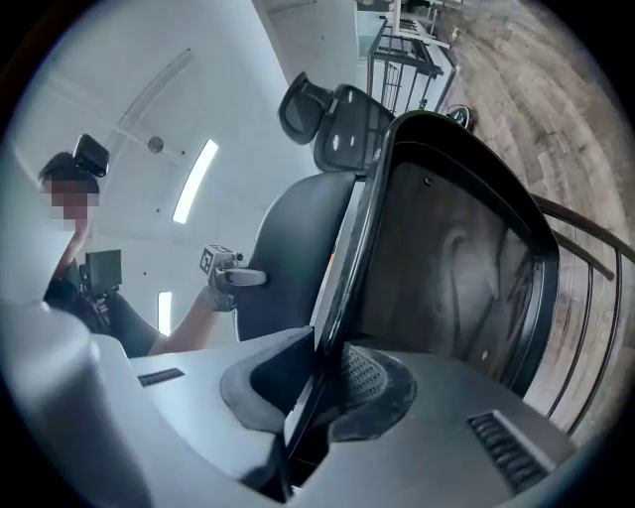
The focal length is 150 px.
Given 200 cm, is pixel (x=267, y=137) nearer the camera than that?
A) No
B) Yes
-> A) No
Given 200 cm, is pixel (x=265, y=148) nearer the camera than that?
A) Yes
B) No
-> B) No
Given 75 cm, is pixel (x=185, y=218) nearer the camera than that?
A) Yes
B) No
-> B) No
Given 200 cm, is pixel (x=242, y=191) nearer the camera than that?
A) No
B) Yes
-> A) No
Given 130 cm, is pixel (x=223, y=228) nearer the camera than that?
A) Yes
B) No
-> B) No
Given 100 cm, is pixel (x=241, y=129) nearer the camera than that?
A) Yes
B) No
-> B) No
